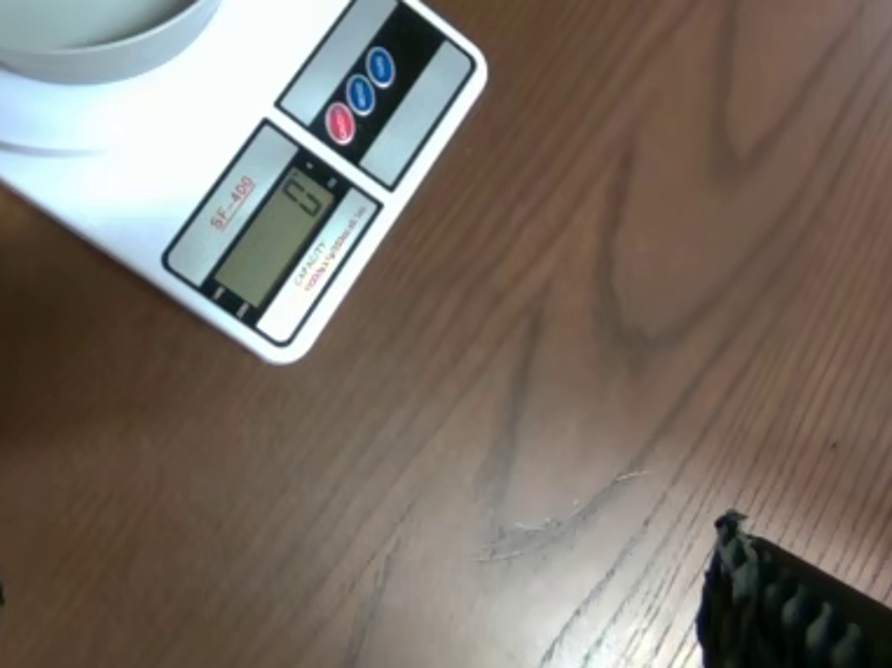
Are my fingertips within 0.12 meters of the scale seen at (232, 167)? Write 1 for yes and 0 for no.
0
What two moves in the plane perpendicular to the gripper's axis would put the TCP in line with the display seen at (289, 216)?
left 0.025 meters, then down 0.022 meters
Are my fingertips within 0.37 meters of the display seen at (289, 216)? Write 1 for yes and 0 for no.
1
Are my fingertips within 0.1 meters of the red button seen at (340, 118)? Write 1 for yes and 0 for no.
0
